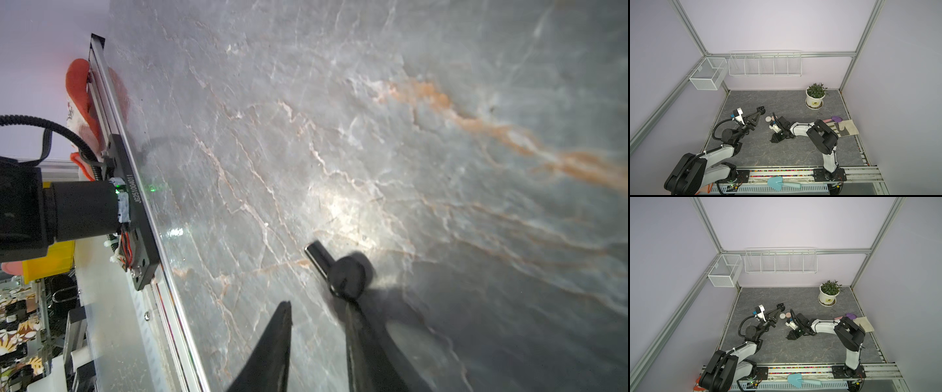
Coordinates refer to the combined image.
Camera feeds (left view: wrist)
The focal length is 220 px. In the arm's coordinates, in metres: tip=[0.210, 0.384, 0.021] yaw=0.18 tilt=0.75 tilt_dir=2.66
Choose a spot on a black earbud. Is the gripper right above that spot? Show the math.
Black earbud: pixel (345, 275)
Spot straight below the gripper: (331, 304)
Error right in the image ≈ 0.010 m
Error up in the image ≈ 0.017 m
Image right, in the arm's axes = (cos(yaw), sin(yaw)) = (cos(0.18), sin(0.18)) = (0.984, 0.179)
Image up, in the arm's axes = (-sin(yaw), cos(yaw)) = (-0.179, 0.984)
Move = error right × image right + error up × image up = 0.010 × (0.984, 0.179) + 0.017 × (-0.179, 0.984) = (0.007, 0.019) m
Goal = tip + move = (0.210, 0.384) + (0.007, 0.019) = (0.217, 0.403) m
Length of the move = √(0.007² + 0.019²) = 0.02025 m
Lined up (within 0.02 m)? 0.02025 ≥ 0.02, so no
